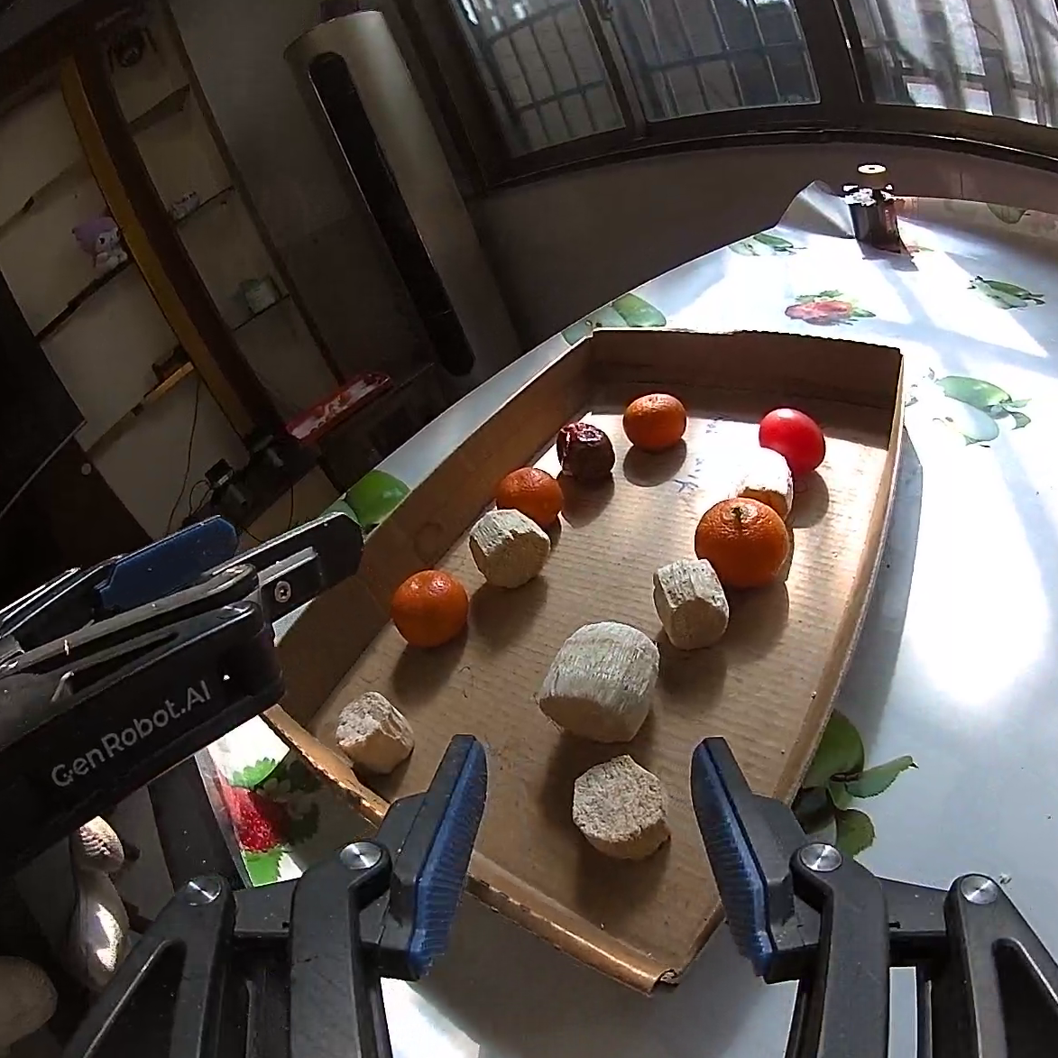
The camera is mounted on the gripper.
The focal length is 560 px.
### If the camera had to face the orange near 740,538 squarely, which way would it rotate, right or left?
right

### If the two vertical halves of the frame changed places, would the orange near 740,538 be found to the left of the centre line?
yes

